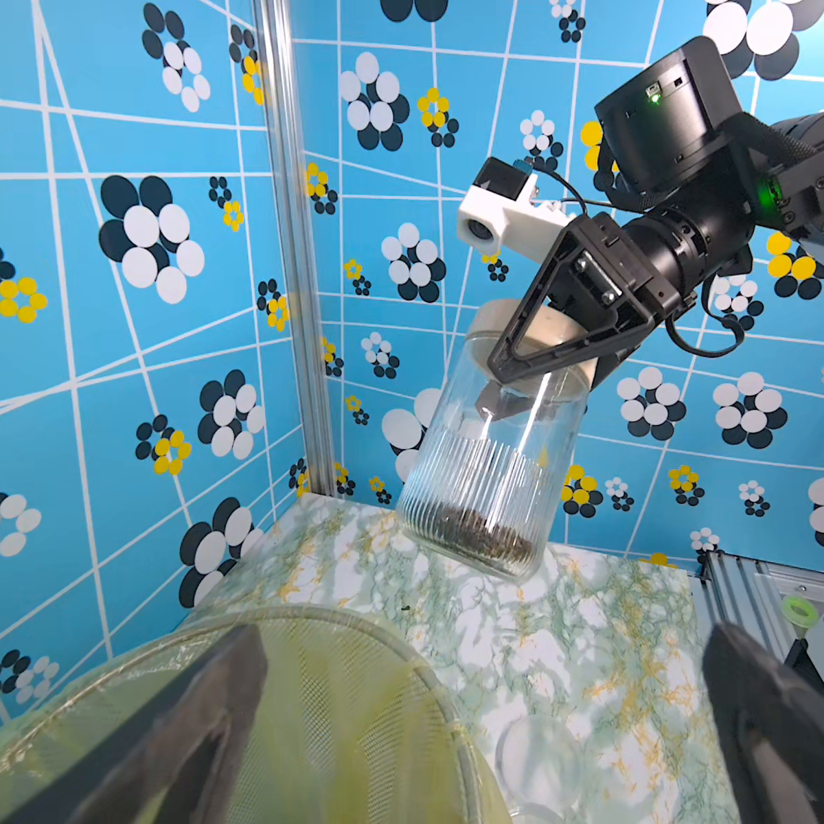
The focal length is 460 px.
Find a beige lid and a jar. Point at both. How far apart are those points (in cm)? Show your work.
Beige lid: at (551, 330), depth ≈ 24.2 cm
Jar: at (486, 478), depth ≈ 22.8 cm
Gap in the image plane ≈ 7.8 cm
Depth gap = 24.2 - 22.8 = 1.4 cm
Total distance = sqrt(gap in the image plane^2 + depth gap^2) = sqrt(7.8^2 + 1.4^2) = 7.9 cm
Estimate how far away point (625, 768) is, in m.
0.501
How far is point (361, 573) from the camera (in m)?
0.726
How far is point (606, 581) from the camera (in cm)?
73.5
